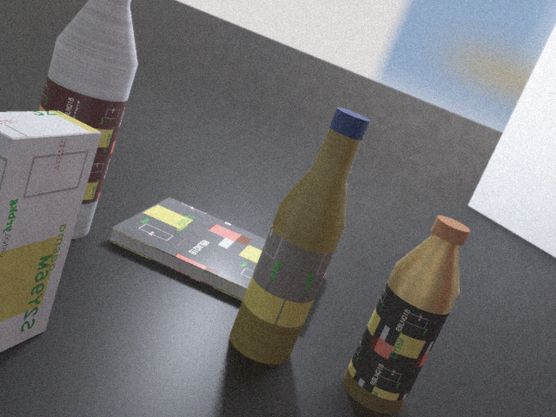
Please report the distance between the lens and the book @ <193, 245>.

69.0 centimetres

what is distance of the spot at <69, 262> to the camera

59.3 centimetres

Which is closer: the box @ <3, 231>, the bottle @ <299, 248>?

the box

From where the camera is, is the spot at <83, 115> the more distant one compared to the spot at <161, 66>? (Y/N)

N

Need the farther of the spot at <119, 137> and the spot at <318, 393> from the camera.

the spot at <119, 137>

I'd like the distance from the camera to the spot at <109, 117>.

60.0 centimetres

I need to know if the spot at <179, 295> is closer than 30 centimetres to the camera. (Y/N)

N

